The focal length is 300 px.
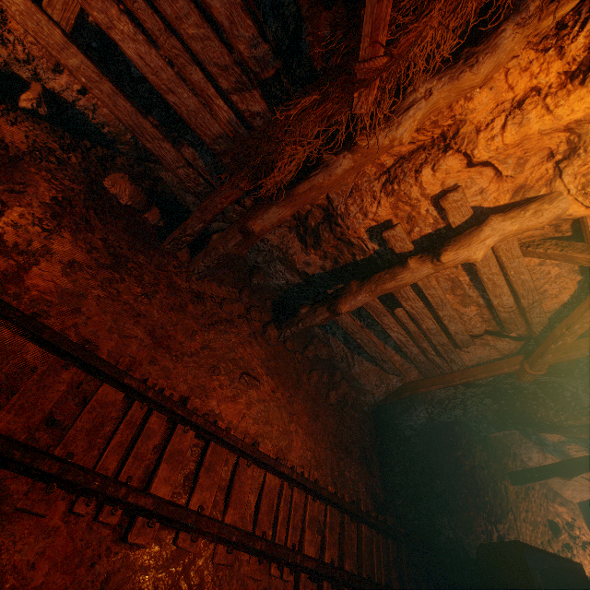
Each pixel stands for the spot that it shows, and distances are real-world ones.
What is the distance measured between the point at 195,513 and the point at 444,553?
16.8 ft

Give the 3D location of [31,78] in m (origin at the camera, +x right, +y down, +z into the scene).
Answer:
(-2.64, -2.17, 2.96)

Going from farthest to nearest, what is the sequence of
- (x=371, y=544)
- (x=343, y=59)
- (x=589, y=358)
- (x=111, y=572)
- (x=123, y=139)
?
(x=589, y=358), (x=371, y=544), (x=123, y=139), (x=343, y=59), (x=111, y=572)

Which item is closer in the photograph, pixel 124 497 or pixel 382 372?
pixel 124 497

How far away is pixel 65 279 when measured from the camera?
2500mm

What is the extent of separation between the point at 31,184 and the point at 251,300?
9.24 ft

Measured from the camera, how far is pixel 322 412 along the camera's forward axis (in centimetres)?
479

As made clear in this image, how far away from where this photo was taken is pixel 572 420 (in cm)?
637

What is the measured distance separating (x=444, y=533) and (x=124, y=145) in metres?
8.29

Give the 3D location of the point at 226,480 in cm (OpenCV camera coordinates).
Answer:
(-70, 190, 301)

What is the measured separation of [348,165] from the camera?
8.95 feet

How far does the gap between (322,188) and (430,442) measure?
262 inches

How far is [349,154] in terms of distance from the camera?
105 inches

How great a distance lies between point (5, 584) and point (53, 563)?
0.23m

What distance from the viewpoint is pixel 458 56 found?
2.22 metres

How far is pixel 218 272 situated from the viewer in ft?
13.9

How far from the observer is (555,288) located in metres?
3.99

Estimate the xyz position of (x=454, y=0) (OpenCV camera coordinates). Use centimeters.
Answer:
(104, -192, 192)

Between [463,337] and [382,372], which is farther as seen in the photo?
[382,372]

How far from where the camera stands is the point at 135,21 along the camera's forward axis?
109 inches

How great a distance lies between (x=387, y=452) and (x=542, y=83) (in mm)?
6178

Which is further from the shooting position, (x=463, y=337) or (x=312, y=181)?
(x=463, y=337)

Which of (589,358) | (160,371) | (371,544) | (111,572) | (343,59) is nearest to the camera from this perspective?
(111,572)
